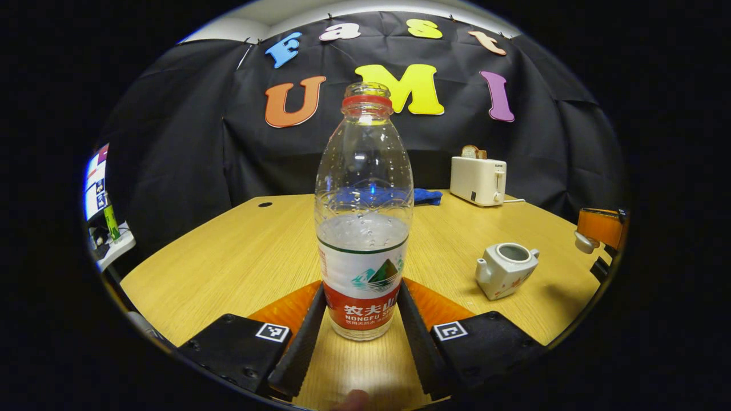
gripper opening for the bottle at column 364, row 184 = 6 cm
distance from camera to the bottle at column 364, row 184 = 9 cm
